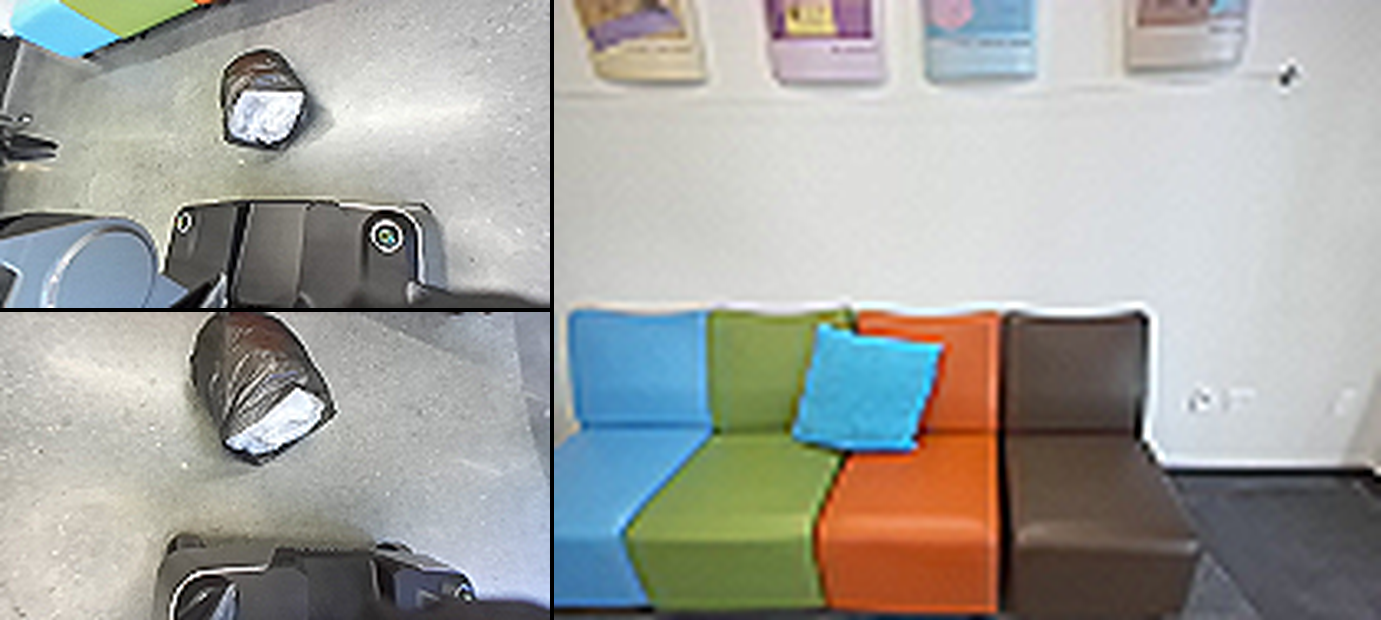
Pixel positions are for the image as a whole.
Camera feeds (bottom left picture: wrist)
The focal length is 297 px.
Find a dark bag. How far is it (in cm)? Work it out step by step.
Pixel: (243, 376)
Opposite edges: (211, 407), (303, 348)
Span in the image = √((303 − 211)² + (407 − 348)²) = 109 px
Actual span ≈ 23.2 cm
Depth = focal length × actual span ÷ span in the image = 297 × 23.2 ÷ 109 = 63.2 cm
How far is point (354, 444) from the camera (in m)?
0.947
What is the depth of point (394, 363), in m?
1.053
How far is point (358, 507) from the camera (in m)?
0.929
